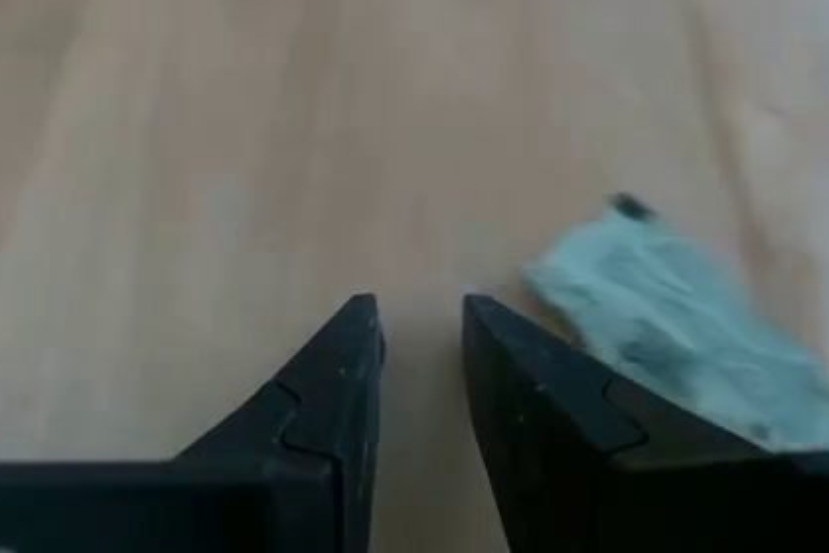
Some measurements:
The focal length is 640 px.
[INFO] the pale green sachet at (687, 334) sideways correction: 5.1 cm to the right
